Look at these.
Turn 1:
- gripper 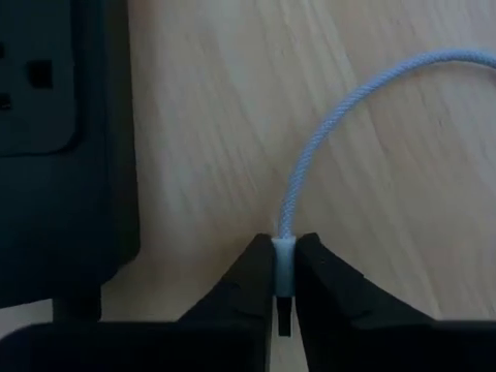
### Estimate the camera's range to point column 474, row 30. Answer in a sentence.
The estimated depth of point column 474, row 30 from the camera is 101 mm.

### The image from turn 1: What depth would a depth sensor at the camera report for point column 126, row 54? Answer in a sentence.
Along the camera's viewing axis, point column 126, row 54 is 97 mm out.

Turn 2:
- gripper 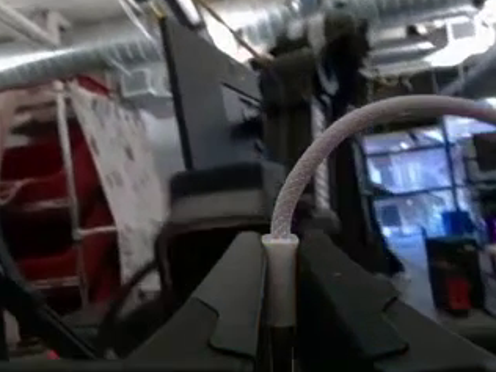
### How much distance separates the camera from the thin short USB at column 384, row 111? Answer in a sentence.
The image puts the thin short USB at column 384, row 111 at a depth of 111 mm.

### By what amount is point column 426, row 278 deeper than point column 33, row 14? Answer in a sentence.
The front-to-back separation from point column 33, row 14 back to point column 426, row 278 is 759 mm.

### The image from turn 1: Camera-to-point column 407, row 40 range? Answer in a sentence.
Measured from the camera, point column 407, row 40 is 101 mm away.

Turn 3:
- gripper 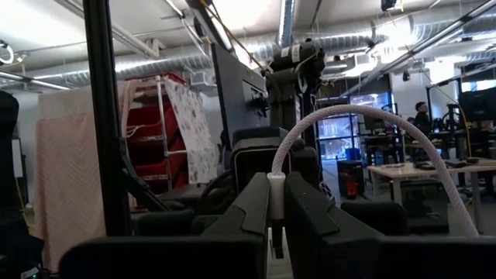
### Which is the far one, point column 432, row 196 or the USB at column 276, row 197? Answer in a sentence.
Looking at point column 432, row 196 and the USB at column 276, row 197, the one further back is point column 432, row 196.

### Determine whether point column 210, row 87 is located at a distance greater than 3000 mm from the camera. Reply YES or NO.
YES

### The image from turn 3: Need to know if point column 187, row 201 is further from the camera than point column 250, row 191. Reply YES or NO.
YES

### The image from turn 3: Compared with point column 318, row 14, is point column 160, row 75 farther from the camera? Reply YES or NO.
NO

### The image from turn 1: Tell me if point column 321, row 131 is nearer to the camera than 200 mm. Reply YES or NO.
YES

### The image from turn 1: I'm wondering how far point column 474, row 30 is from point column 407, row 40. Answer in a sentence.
Point column 474, row 30 lies at a distance from point column 407, row 40 of about 21 mm.

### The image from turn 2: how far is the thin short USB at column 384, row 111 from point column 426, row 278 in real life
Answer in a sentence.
The 3D distance between point column 426, row 278 and the thin short USB at column 384, row 111 comes to 4861 mm.

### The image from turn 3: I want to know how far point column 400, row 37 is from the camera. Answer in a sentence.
The depth of point column 400, row 37 is 4023 mm.

